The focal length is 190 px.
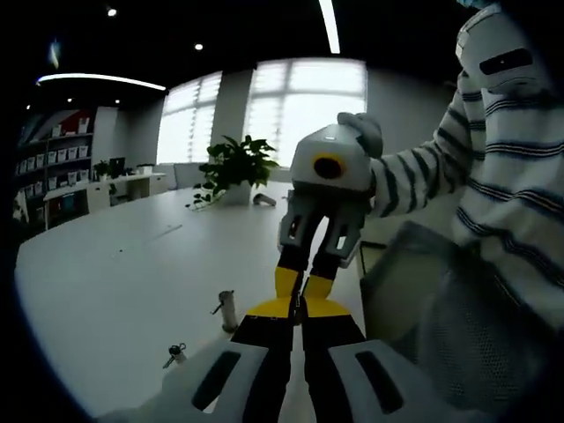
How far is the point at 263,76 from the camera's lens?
2324 mm

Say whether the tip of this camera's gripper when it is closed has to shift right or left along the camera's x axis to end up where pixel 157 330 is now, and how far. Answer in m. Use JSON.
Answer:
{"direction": "left", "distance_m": 0.202}

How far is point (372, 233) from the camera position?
8.189ft

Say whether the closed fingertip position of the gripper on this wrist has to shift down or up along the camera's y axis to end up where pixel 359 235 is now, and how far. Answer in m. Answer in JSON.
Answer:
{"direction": "up", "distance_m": 0.041}

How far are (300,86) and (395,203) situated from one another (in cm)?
273.2

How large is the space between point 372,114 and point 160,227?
8.437 feet

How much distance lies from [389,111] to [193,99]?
3.461 metres

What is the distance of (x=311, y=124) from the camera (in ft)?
7.770

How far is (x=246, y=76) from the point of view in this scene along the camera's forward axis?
232.4 centimetres

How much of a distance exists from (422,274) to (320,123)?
2.501m

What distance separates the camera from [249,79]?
2.328 m

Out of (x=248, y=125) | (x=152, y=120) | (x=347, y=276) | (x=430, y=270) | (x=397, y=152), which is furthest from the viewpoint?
(x=152, y=120)

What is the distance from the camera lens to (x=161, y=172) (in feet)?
10.709

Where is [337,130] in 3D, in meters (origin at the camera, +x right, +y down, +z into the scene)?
(0.039, -0.076, 0.152)

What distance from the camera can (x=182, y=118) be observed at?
2906 millimetres

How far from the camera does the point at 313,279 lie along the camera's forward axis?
14.8 centimetres

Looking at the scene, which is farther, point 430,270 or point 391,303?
point 391,303

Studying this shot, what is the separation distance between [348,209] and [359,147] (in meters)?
0.063

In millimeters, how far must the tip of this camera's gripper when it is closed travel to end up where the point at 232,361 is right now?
71

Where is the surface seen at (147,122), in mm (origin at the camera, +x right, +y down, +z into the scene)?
(-3667, -2334, 3151)

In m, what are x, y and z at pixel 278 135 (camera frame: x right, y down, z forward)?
(-0.237, -1.168, 2.515)

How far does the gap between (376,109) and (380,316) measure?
8.420 feet

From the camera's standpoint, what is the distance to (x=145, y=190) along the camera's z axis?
2435 millimetres

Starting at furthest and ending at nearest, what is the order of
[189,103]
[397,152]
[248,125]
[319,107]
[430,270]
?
[189,103] > [248,125] > [319,107] > [397,152] > [430,270]

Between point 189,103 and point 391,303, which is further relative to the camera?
point 189,103

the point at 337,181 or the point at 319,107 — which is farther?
the point at 319,107

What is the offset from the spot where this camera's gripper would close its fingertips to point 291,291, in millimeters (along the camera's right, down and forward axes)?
(-6, 3, 30)
